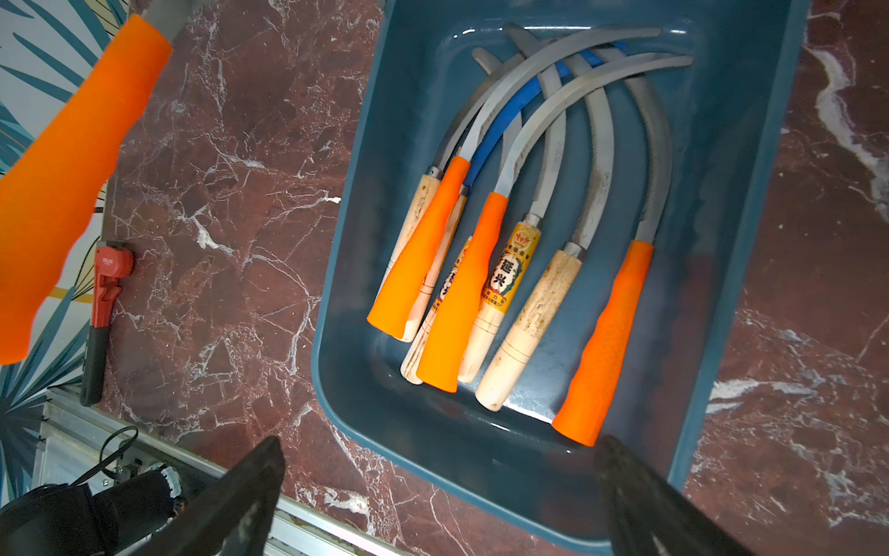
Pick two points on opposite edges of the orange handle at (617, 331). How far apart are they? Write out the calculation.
Real size ≈ 14.1 cm
Edge pixels: (571, 438), (653, 251)
Apparent size = √((653 - 571)² + (438 - 251)²) = 204 px
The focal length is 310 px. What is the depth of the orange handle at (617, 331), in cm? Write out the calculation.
Depth = focal length × real size / apparent size = 310 × 14.1 / 204 = 21.4 cm
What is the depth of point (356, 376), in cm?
27.3
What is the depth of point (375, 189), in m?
0.265
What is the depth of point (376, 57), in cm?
23.9
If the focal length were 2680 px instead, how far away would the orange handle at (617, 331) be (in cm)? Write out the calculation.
Depth = focal length × real size / apparent size = 2680 × 14.1 / 204 = 185.2 cm
